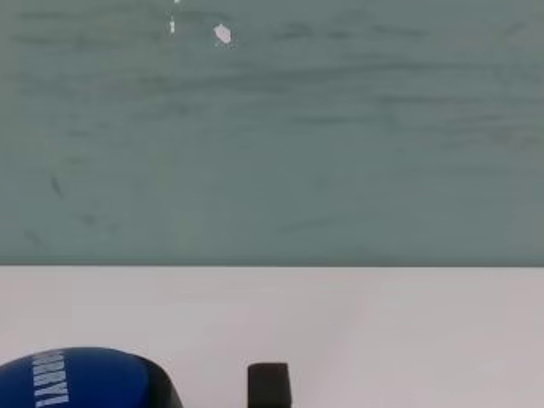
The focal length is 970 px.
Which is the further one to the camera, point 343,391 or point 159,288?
point 159,288

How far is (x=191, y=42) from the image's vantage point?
488 mm

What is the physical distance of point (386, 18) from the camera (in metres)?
0.460

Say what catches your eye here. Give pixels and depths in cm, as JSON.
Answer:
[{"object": "button", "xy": [58, 405], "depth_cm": 30.2}]

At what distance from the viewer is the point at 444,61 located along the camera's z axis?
46.0 cm

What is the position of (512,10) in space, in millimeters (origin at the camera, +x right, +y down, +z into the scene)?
(108, -87, 446)

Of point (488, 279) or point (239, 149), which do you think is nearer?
point (488, 279)

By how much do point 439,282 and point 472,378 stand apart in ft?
0.326

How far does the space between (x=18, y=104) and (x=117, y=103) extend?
58 mm

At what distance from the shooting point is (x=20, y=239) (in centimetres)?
55.0

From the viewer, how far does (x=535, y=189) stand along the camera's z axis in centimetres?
46.8

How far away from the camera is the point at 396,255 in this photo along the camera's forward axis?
0.495 m

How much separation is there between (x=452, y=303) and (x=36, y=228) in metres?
0.240

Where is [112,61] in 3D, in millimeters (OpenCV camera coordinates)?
(-82, -74, 502)

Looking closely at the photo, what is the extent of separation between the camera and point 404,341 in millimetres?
411

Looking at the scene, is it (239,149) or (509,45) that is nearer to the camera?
(509,45)

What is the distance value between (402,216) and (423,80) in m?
0.069

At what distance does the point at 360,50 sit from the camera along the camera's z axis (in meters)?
0.468
